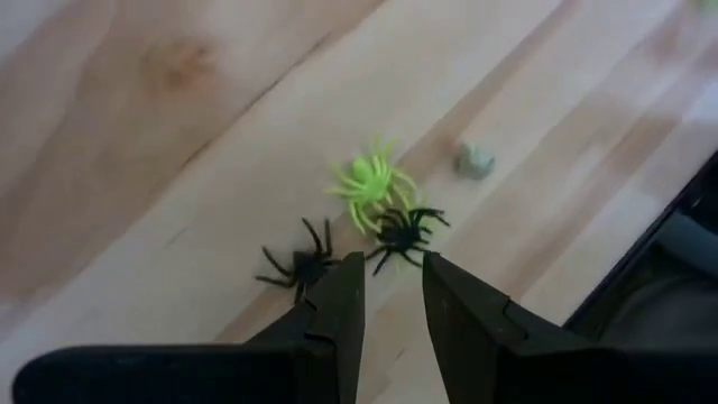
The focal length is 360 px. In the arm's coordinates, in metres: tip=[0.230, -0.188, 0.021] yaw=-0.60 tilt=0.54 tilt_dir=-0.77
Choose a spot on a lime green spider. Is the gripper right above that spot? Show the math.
Lime green spider: pixel (373, 178)
Going straight down, the gripper lands at: (356, 234)
Error right in the picture: about 0.006 m
Error up in the picture: about 0.020 m
Picture right, in the arm's axes = (cos(yaw), sin(yaw)) = (cos(-0.60), sin(-0.60)) = (0.825, -0.565)
Picture up, in the arm's axes = (-sin(yaw), cos(yaw)) = (0.565, 0.825)
Move = error right * picture right + error up * picture up = 0.006 * (0.825, -0.565) + 0.020 * (0.565, 0.825) = (0.016, 0.013) m
Target = tip + move = (0.230, -0.188) + (0.016, 0.013) = (0.246, -0.175) m
Length of the move = sqrt(0.016^2 + 0.013^2) = 0.021 m
Lined up (within 0.02 m)? 0.021 >= 0.02, so no
